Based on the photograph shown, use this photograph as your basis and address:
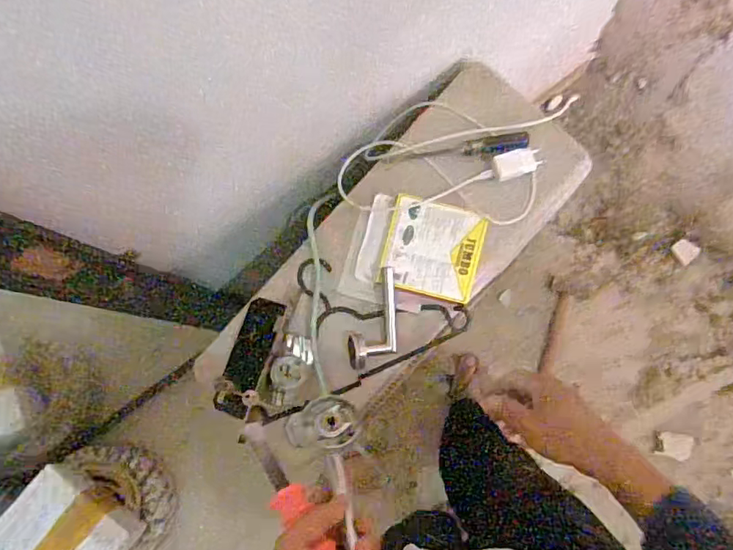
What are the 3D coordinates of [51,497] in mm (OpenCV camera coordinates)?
(-635, 452, 1064)

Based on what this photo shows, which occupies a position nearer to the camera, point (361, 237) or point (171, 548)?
point (361, 237)

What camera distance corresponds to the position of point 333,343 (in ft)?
2.556

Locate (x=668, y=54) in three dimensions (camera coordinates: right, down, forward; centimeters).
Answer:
(70.9, -50.7, 131.2)

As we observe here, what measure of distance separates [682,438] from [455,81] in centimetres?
92.1

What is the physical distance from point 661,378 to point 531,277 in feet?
1.217

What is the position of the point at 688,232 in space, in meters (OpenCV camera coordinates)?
(0.738, -0.094, 1.226)

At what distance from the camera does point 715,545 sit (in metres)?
0.386

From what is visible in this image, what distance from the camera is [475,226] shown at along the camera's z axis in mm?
780

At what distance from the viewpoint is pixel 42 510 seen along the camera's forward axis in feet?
3.430

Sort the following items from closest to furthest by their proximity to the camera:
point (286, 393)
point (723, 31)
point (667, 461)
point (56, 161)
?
1. point (56, 161)
2. point (286, 393)
3. point (667, 461)
4. point (723, 31)

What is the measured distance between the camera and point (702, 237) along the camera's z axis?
1.220 m

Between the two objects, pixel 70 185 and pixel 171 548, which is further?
pixel 171 548

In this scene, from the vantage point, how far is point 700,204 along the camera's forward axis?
1.226 metres

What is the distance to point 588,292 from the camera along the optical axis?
123.6 centimetres

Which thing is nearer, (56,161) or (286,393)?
(56,161)

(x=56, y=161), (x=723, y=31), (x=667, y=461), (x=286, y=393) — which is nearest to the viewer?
(x=56, y=161)

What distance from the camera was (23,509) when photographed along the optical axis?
3.388 feet

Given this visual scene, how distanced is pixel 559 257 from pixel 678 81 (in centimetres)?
49.8

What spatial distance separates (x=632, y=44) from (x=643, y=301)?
60.7cm

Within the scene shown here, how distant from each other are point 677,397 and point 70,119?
4.071 feet

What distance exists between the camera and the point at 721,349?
1179mm

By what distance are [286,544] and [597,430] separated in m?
0.919
